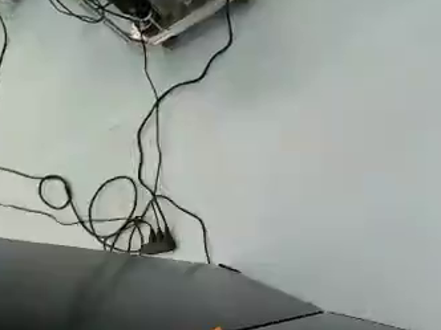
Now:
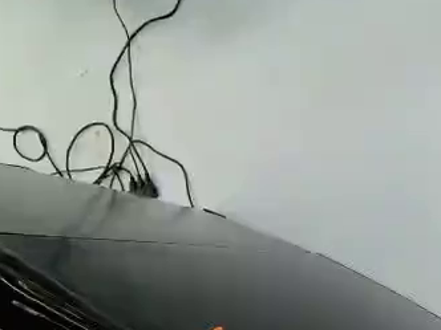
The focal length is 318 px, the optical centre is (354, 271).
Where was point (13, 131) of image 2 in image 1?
[40, 179]
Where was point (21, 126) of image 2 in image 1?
[48, 175]
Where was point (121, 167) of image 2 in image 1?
[142, 220]
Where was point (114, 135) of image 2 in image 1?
[138, 189]
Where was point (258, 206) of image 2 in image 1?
[273, 262]
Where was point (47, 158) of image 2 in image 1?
[70, 207]
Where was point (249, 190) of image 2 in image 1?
[265, 246]
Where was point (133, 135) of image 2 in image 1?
[156, 190]
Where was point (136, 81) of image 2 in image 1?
[162, 140]
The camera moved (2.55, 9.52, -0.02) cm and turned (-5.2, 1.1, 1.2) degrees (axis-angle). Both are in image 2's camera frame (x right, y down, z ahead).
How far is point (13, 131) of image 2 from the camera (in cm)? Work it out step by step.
Match in image 1: (40, 179)
Lens distortion: too large to triangulate
Depth: about 123.0 cm
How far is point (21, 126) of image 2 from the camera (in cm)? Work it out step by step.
Match in image 1: (48, 175)
Lens distortion: too large to triangulate
Depth: about 121.9 cm
